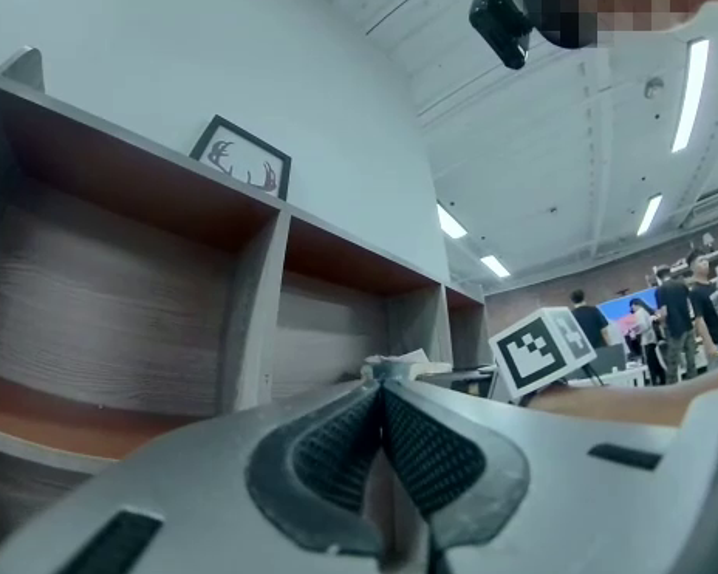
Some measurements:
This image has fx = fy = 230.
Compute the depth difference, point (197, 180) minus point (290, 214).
-0.050 meters
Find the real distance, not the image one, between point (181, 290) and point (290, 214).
0.158 meters
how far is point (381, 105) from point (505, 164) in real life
1.809 meters
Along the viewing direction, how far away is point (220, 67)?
0.304 meters
